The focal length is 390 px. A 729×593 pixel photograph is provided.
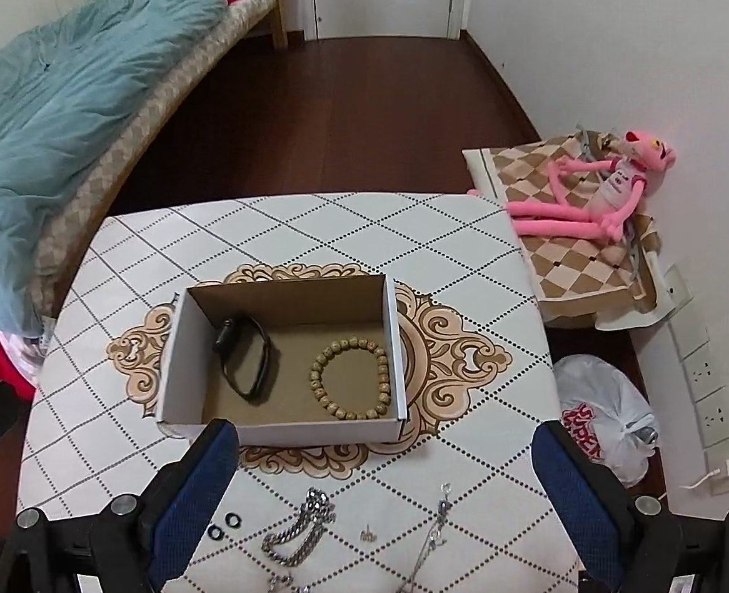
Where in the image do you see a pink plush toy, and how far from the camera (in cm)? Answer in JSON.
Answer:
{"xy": [624, 185], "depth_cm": 61.3}

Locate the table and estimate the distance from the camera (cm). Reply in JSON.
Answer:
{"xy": [450, 243], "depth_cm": 41.8}

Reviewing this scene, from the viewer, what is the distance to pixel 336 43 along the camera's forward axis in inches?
75.89

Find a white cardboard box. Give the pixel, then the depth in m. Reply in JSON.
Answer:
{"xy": [172, 368], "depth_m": 0.271}

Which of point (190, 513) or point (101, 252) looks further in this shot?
point (101, 252)

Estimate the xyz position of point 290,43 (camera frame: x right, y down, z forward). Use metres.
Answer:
(-0.468, -1.546, 1.958)

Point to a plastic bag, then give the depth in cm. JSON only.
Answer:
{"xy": [606, 418], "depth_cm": 55.1}

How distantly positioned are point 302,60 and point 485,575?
2.197 m

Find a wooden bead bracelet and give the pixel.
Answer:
(350, 371)

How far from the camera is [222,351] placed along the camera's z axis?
321 mm

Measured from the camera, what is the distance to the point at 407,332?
358 mm

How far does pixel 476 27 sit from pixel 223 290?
216.8cm

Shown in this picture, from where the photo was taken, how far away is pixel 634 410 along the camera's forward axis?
55.0 centimetres

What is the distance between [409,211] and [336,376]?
8.65 inches

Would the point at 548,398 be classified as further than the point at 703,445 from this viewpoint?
No

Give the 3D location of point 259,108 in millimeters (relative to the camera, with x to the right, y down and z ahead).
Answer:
(-457, -808, 1475)

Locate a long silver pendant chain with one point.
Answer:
(425,549)

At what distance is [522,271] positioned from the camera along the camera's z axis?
0.394 metres

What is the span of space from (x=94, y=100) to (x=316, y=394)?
703 mm

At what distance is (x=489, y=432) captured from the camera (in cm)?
30.0

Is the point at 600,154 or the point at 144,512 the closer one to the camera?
the point at 144,512

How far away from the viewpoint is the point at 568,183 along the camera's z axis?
2.569 ft

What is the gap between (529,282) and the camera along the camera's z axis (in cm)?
38.7
